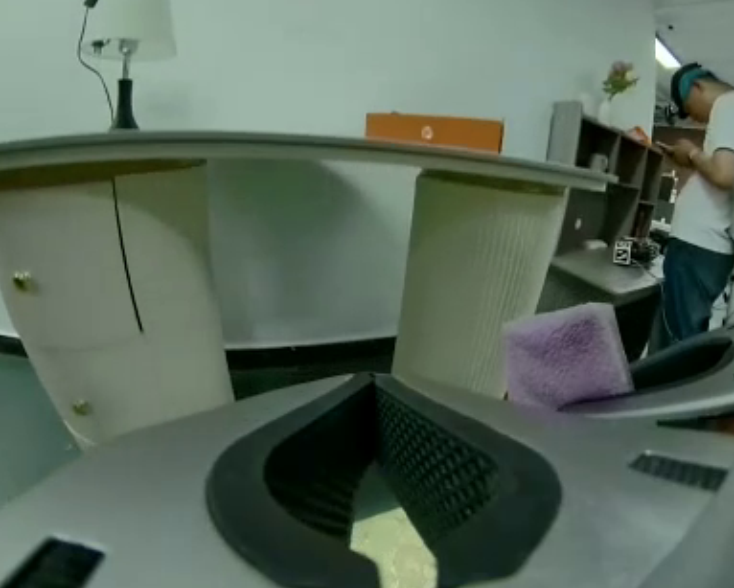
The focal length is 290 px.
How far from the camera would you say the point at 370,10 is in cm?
57.1

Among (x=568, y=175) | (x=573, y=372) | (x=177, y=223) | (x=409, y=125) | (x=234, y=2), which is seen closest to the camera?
(x=573, y=372)

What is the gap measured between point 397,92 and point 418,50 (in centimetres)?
15.3

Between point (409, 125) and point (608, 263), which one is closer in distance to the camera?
point (409, 125)

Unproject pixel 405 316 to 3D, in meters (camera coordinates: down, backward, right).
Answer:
(0.049, -0.611, 0.080)

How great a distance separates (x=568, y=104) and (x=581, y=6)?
1.718ft

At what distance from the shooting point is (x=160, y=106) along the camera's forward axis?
1.848ft

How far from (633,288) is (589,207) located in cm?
54.9

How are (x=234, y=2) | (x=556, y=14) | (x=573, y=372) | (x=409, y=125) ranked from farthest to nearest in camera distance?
1. (x=556, y=14)
2. (x=234, y=2)
3. (x=409, y=125)
4. (x=573, y=372)

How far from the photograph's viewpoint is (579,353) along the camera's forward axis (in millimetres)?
120

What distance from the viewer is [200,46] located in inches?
20.36

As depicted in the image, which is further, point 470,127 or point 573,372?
point 470,127

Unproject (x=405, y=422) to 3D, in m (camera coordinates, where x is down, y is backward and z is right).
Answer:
(0.040, -0.088, 0.011)

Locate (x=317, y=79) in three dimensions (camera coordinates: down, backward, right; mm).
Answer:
(-570, -638, -139)

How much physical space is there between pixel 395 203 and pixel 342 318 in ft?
1.41

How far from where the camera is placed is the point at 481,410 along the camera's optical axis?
79mm

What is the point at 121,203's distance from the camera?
0.28 m

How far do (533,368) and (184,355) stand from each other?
512 millimetres

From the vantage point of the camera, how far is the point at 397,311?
1.06 metres

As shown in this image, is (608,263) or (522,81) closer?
(522,81)

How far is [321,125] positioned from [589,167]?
1.06 meters

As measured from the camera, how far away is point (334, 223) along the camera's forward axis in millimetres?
840

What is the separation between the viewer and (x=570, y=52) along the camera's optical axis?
0.75 metres
